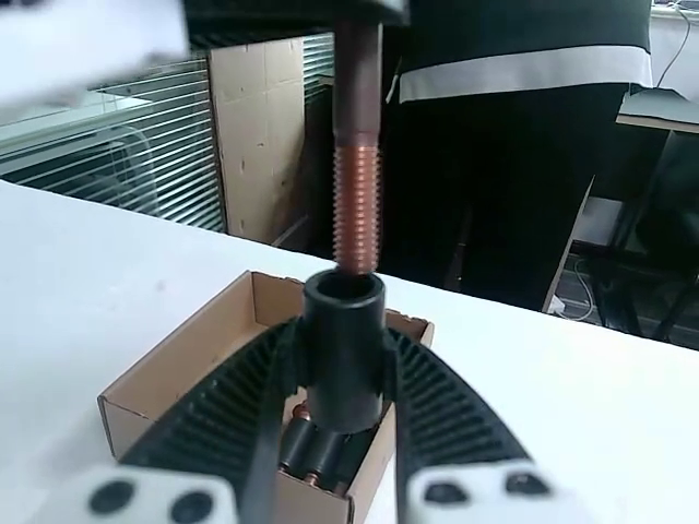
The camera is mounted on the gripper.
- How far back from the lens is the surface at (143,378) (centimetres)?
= 29
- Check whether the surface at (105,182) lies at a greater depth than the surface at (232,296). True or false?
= True.
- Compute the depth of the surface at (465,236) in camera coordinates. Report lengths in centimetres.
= 93
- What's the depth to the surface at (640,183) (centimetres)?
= 138
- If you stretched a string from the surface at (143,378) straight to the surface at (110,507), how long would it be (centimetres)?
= 24
